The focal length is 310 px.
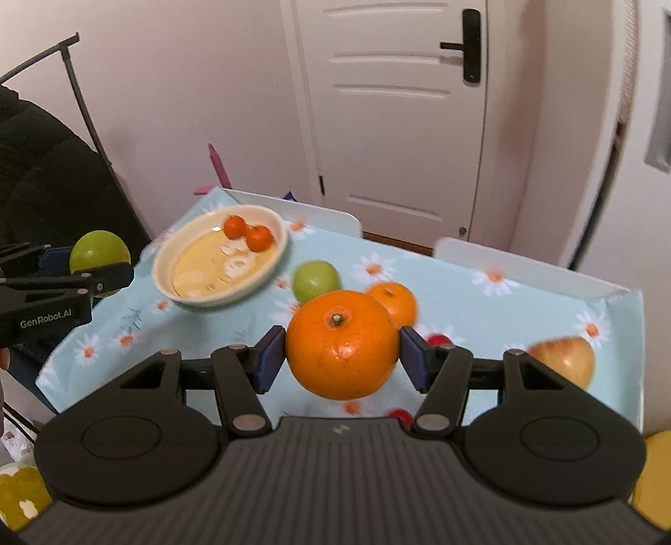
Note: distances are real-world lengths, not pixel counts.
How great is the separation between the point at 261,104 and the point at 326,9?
0.482 m

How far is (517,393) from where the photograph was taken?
0.203 feet

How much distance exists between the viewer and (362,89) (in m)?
1.130

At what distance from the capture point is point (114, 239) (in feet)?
0.622

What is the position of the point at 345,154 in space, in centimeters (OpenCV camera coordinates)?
(2.5, -48.1, 138.3)

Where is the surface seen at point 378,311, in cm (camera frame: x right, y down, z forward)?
(1.6, 2.2, 13.0)

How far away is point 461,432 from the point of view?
0.054m

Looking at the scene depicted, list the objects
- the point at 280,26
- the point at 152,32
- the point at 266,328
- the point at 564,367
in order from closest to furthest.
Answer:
1. the point at 564,367
2. the point at 266,328
3. the point at 152,32
4. the point at 280,26

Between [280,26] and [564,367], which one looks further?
[280,26]

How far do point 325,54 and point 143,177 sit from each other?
0.857 meters

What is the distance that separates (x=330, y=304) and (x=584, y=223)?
1.230ft

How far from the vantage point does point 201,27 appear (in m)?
0.741

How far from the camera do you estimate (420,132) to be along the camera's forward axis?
3.741ft

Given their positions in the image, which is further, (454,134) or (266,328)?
(454,134)

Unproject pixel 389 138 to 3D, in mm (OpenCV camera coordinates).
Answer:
(204, -500, 1222)

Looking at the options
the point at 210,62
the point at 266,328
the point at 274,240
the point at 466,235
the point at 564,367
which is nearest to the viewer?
the point at 564,367

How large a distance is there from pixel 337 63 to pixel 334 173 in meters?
0.546

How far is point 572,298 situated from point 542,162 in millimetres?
547

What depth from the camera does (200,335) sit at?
0.335 meters

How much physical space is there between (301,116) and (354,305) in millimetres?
1393

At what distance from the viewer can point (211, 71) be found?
0.859 meters

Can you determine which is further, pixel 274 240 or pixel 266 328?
pixel 274 240

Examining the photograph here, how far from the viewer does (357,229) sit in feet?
1.383
